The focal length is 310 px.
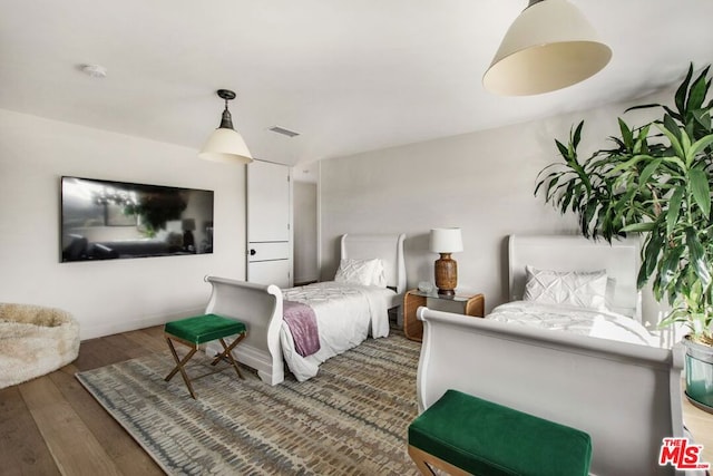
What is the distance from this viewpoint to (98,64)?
2346mm

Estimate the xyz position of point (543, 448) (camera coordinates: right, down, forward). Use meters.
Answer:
(0.64, 0.73, 1.08)

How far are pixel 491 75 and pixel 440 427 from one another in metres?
1.50

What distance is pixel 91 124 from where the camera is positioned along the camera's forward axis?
358cm

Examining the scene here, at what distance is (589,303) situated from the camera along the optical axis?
272 cm

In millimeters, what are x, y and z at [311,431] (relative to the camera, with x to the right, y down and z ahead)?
(-295, 1268, 2055)

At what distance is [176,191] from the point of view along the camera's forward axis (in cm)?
430

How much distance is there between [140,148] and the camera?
4.08 metres

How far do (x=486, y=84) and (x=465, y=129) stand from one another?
251 cm

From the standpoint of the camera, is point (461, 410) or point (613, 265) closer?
point (461, 410)

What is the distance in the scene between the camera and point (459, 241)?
3.67 metres

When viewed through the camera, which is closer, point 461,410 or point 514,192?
point 461,410

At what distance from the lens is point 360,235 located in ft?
15.8

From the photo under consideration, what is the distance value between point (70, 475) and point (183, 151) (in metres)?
3.88

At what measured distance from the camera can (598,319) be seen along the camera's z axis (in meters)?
2.35

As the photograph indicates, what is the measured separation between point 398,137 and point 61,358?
14.1ft

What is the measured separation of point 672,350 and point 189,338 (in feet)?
9.07

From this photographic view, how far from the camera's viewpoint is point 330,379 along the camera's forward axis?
2.79 meters

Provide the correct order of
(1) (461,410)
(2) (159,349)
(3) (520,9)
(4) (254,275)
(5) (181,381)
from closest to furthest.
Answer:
(1) (461,410) < (3) (520,9) < (5) (181,381) < (2) (159,349) < (4) (254,275)

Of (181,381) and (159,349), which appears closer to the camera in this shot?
(181,381)

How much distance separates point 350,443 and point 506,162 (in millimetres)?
3248

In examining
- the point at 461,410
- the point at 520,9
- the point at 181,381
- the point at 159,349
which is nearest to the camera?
the point at 461,410

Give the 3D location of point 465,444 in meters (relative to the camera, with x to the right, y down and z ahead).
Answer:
(0.39, 0.74, 1.13)
